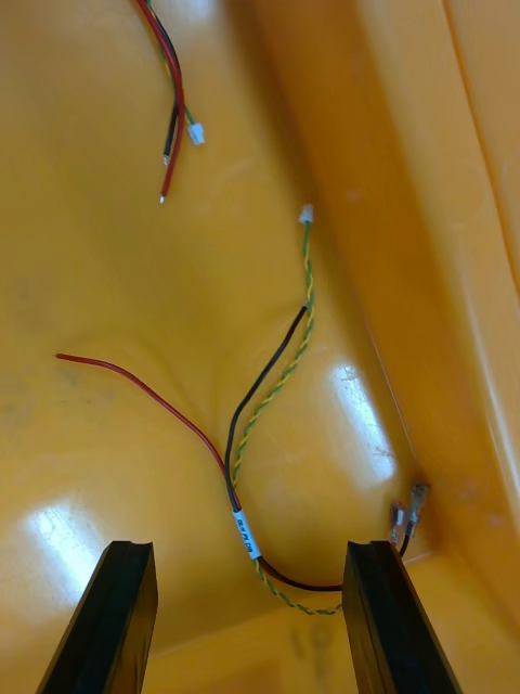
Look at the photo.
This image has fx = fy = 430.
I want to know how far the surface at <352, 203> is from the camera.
Depth: 12.3 centimetres.
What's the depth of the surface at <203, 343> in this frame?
15.9 centimetres from the camera.
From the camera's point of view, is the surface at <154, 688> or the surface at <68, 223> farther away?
Probably the surface at <154, 688>.
